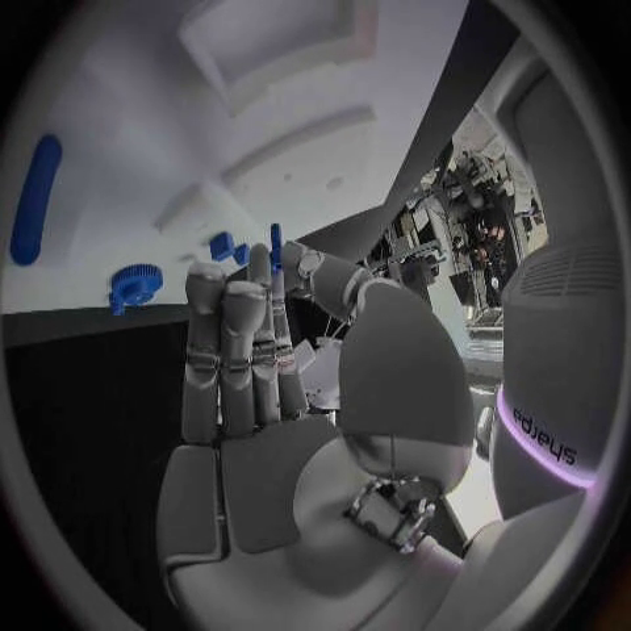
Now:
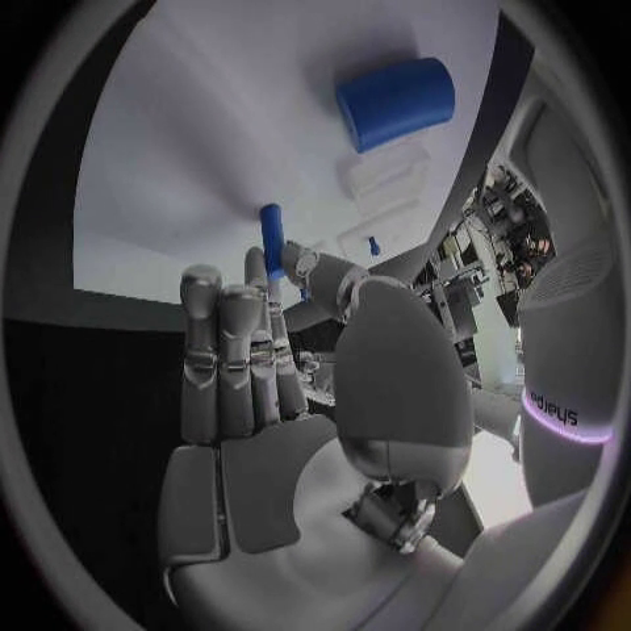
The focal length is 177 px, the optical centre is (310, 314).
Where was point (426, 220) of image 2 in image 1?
[386, 164]
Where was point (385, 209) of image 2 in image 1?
[309, 120]
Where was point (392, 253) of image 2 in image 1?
[335, 214]
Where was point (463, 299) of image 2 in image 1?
[418, 276]
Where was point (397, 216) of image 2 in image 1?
[334, 138]
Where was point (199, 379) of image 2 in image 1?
on the gripper
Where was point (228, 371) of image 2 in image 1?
moved
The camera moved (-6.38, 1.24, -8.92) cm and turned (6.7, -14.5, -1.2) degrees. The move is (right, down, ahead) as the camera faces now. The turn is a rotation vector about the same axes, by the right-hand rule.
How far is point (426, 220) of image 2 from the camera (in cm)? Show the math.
Match in image 1: (386, 164)
Lens distortion: too large to triangulate
Estimated depth ≈ 22.4 cm
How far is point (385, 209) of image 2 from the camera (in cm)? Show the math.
Match in image 1: (309, 120)
Lens distortion: too large to triangulate
Estimated depth ≈ 18.0 cm
